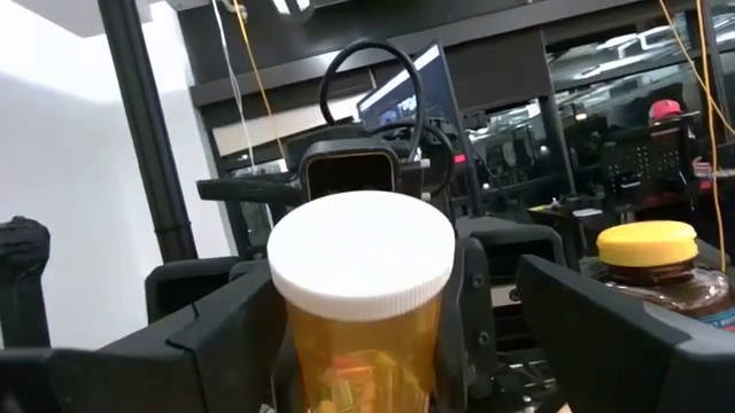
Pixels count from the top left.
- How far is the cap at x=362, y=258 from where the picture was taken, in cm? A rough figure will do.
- 8 cm.
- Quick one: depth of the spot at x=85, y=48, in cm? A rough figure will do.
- 288 cm.
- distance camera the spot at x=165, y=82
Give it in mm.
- 3292 mm.
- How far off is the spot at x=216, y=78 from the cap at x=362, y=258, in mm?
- 3765 mm.
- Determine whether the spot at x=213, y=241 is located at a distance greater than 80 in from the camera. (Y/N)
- Y.
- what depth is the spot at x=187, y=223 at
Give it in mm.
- 516 mm.
